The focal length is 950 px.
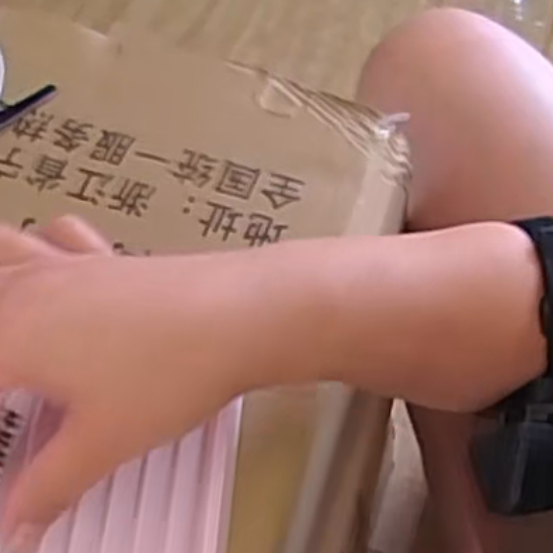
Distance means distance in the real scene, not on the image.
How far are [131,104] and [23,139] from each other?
0.182 feet

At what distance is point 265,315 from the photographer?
0.337 metres

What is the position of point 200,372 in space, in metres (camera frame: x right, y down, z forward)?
(-0.026, 0.033, 0.333)

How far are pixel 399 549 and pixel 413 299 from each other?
599 millimetres

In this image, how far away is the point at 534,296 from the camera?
348 millimetres

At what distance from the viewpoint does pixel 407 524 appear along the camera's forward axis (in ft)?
2.920

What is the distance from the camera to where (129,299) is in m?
0.334

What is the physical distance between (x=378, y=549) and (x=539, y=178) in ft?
1.530

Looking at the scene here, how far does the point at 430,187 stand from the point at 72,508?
29.7cm

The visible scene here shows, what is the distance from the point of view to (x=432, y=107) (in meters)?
0.562

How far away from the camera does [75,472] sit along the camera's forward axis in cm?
35.4

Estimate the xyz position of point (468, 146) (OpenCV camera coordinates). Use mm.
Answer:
(115, -78, 558)

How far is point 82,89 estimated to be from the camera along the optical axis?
0.491m

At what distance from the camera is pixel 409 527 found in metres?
0.890

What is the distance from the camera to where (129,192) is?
459mm

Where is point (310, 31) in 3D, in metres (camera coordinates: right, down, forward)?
(0.049, -0.341, 1.302)
